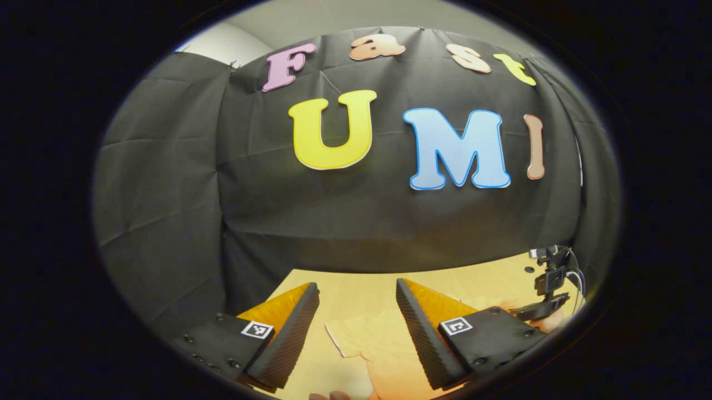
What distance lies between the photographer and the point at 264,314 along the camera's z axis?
80 millimetres

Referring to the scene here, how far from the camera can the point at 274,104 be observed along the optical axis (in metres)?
0.706

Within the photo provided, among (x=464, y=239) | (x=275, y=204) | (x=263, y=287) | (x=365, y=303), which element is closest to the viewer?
(x=365, y=303)

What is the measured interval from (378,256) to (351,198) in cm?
27.3

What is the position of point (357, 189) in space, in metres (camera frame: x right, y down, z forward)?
(0.011, -0.055, 0.635)

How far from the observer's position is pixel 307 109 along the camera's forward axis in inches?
25.75

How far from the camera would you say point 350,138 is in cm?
62.6

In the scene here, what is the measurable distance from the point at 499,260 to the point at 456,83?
36.35 inches

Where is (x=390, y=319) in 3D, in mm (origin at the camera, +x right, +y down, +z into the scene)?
(105, 389, 413)

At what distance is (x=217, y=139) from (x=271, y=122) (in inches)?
16.82

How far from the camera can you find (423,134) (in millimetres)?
569

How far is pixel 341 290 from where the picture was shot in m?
0.583

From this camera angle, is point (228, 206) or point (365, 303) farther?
point (228, 206)

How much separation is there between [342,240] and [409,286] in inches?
21.65

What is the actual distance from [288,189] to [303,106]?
428 millimetres

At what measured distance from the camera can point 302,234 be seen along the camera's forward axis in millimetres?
690

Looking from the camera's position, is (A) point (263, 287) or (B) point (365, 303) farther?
(A) point (263, 287)

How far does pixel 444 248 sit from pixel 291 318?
2.184 ft

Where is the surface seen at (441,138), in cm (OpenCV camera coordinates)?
(31.9, -27.2, 55.7)

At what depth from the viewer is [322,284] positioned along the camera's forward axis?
0.621 m

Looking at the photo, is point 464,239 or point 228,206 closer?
point 464,239

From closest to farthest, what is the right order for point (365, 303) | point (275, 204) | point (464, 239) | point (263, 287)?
point (365, 303) < point (464, 239) < point (275, 204) < point (263, 287)

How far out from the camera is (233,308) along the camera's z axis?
69.7cm
